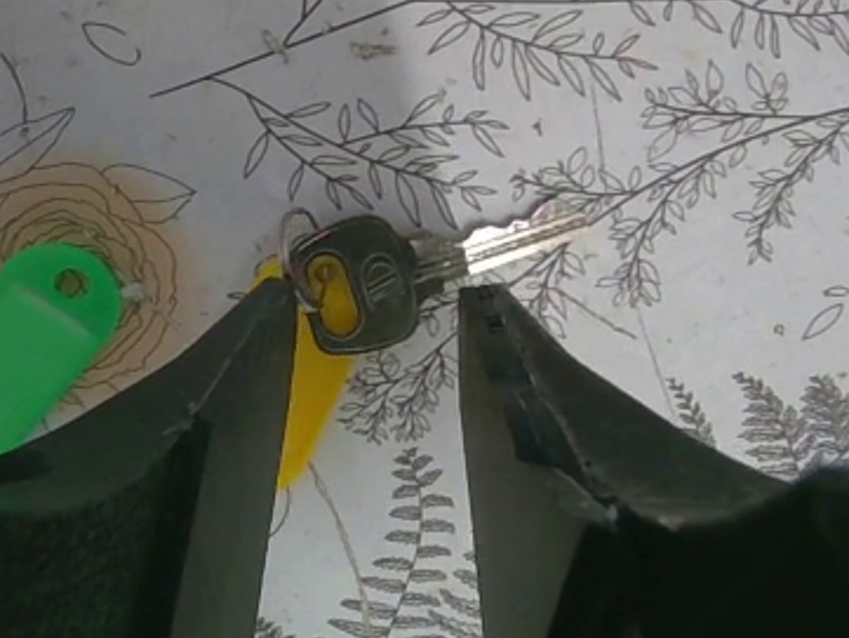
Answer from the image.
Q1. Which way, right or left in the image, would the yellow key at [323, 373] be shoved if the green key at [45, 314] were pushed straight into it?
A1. right

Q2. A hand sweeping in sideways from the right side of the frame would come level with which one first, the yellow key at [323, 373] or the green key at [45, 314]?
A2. the yellow key

